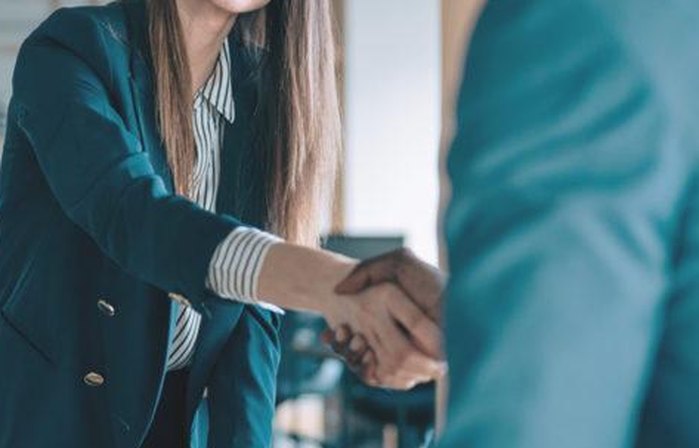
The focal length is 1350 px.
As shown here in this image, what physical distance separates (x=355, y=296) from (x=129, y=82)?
0.54 metres

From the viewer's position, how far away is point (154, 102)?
1842mm

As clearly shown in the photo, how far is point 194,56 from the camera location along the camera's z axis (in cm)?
196

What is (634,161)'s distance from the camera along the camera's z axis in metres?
0.72

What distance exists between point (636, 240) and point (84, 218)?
3.11ft

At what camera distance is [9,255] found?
180 cm

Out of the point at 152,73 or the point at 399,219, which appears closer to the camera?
the point at 152,73

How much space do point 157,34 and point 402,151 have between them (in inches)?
364

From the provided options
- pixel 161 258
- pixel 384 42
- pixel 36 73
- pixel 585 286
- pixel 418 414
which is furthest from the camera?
pixel 384 42

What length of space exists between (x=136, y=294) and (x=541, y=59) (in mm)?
1107

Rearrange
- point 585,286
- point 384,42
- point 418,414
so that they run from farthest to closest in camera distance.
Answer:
point 384,42 > point 418,414 > point 585,286

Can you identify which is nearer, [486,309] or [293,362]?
[486,309]

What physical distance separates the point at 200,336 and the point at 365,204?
918 cm

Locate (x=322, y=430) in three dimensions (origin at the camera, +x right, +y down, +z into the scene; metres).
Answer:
(-0.17, 1.28, 8.44)

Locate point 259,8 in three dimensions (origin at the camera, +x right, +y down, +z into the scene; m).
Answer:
(-0.14, -0.33, 2.07)

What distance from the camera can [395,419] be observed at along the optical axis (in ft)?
18.7

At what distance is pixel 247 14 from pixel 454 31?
1.48 metres

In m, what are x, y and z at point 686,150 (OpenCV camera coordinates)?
(0.18, -0.04, 0.73)

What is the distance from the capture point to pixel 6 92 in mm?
11280

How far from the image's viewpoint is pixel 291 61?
205cm

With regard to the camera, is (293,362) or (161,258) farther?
(293,362)

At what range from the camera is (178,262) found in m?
1.41

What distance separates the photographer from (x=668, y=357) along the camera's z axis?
0.78 m
